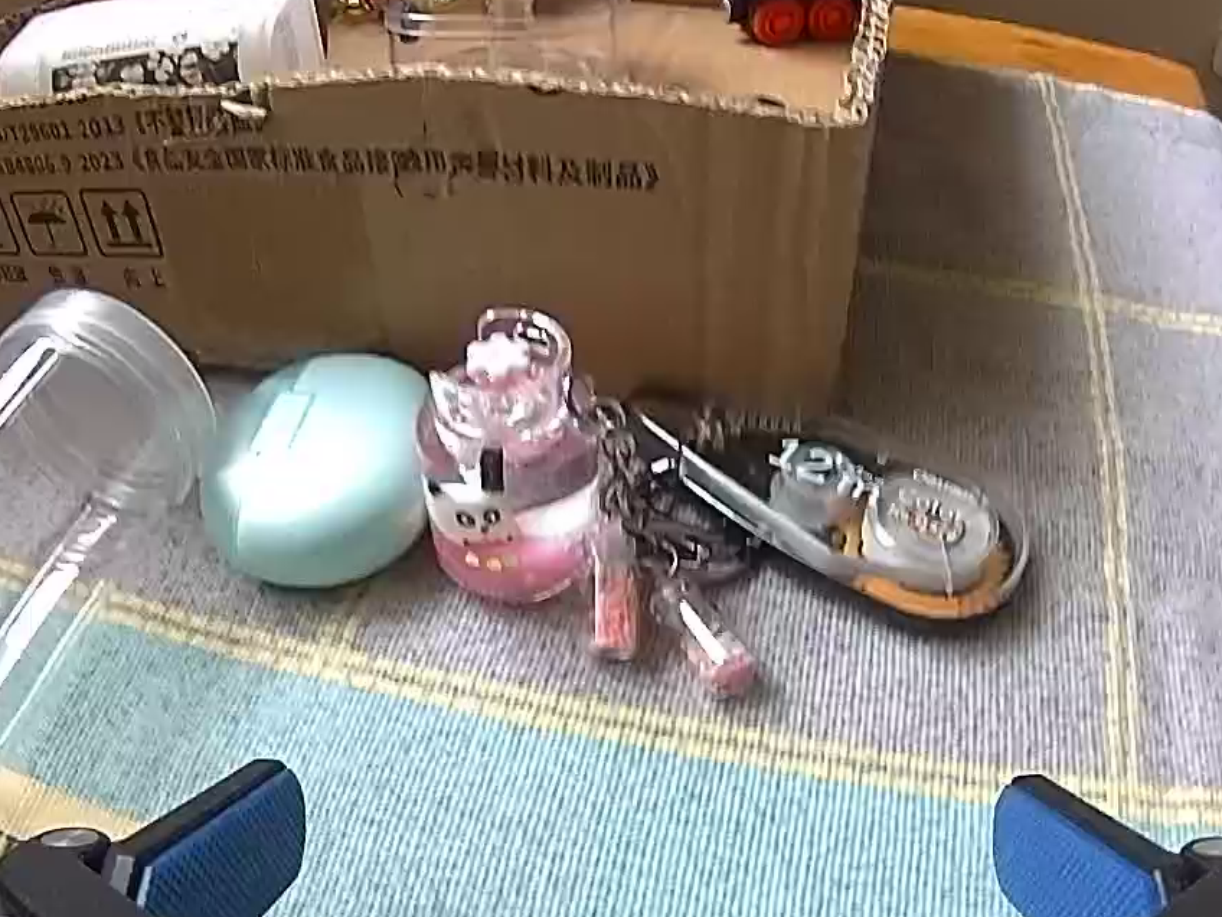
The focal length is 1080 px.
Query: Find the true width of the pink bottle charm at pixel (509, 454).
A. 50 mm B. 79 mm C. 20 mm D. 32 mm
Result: D
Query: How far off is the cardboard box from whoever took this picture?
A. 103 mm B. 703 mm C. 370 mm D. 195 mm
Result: D
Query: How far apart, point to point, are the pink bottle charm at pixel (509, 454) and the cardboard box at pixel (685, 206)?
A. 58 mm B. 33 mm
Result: A
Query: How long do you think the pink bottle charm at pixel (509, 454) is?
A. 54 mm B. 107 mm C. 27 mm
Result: A
